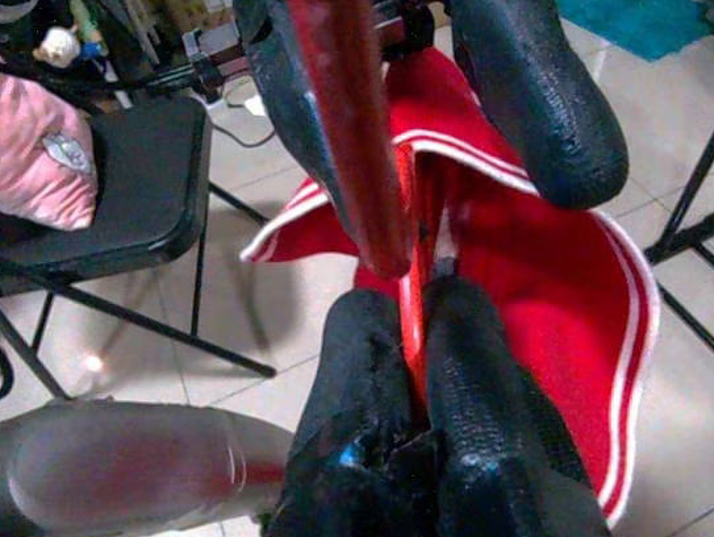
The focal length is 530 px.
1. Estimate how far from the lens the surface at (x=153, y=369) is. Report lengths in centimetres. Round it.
~107 cm.
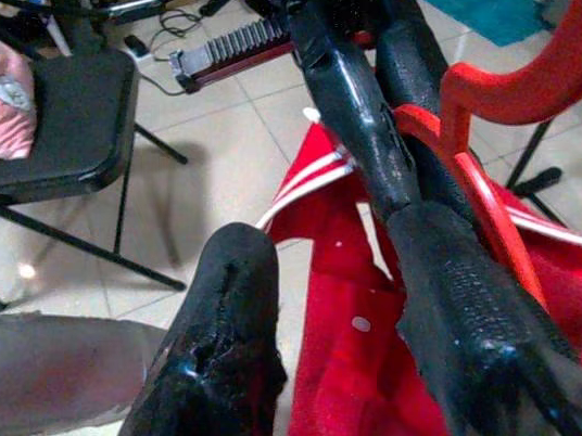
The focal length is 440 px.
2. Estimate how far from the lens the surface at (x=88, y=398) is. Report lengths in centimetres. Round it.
~36 cm.
